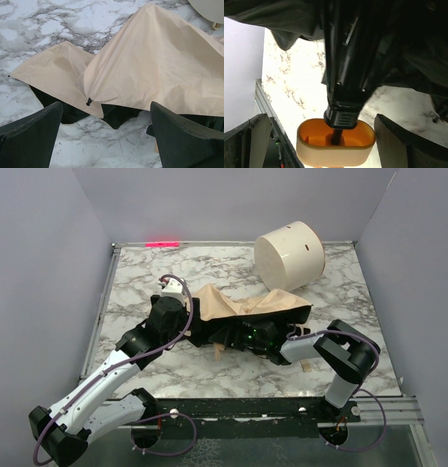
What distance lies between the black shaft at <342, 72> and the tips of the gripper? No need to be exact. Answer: 6 cm
